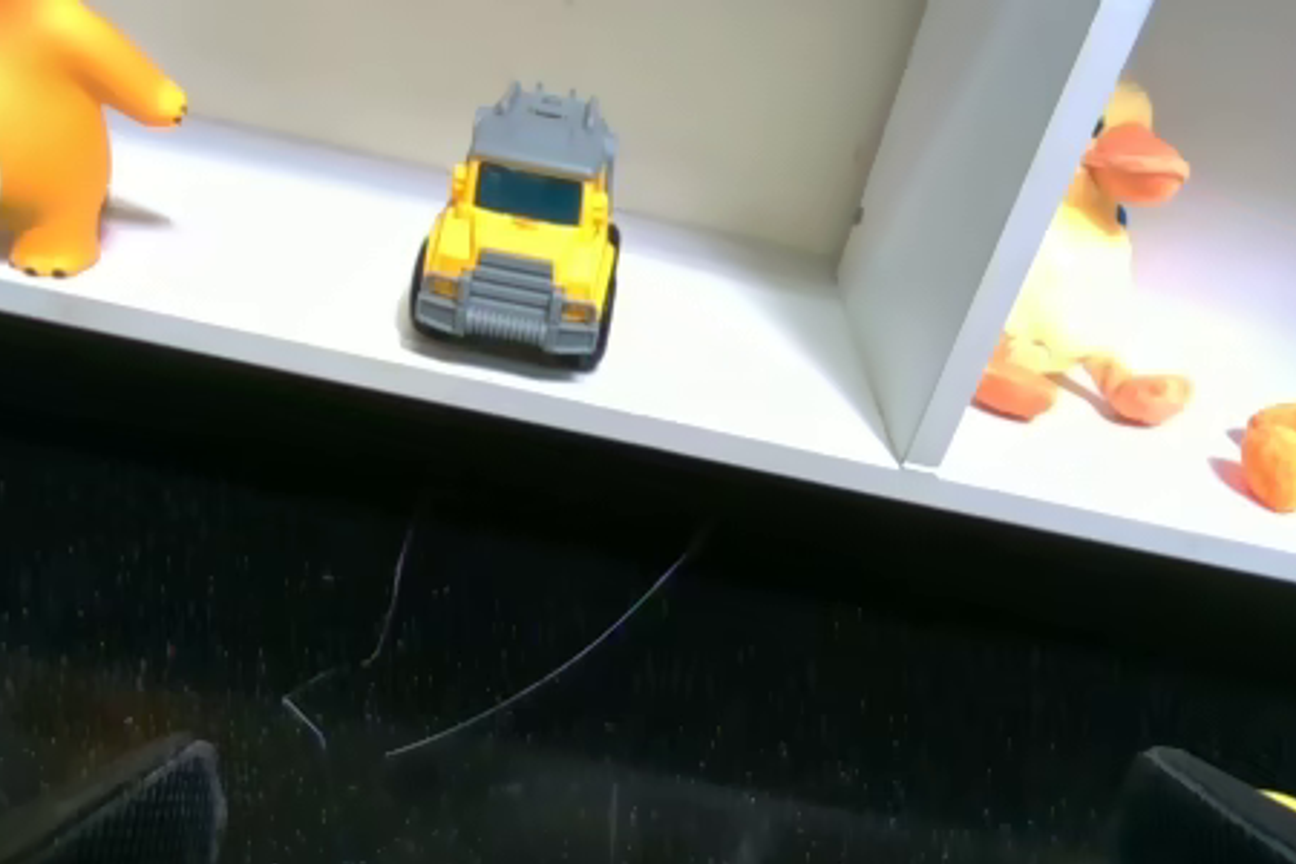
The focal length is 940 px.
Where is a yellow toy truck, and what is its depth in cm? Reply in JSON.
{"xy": [519, 254], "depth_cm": 27.4}
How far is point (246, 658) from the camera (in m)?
0.301
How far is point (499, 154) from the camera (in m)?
0.270
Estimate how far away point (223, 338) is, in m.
0.290
